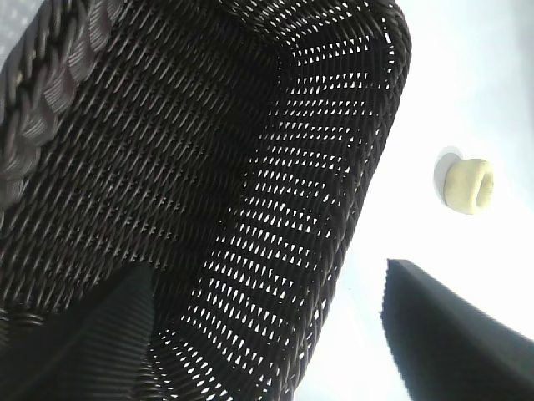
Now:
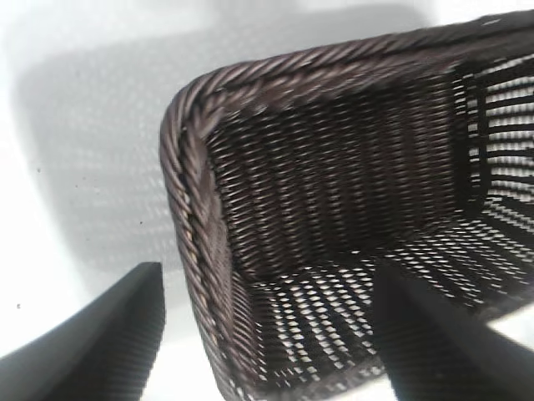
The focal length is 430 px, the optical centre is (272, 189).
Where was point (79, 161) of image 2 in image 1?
out of view
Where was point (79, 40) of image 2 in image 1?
out of view
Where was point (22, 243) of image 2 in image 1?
out of view
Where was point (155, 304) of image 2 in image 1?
on the gripper
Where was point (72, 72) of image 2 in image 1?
out of view
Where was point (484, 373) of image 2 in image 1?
on the gripper
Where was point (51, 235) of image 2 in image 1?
out of view
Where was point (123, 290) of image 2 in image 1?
on the gripper
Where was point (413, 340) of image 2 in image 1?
on the gripper
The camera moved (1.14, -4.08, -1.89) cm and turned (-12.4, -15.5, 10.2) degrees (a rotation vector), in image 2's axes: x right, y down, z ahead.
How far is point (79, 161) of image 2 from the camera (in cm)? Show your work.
Match in image 1: out of view, so can't triangulate
Depth ≈ 25.8 cm
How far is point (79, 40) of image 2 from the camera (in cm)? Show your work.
Match in image 1: out of view, so can't triangulate
Depth ≈ 24.6 cm
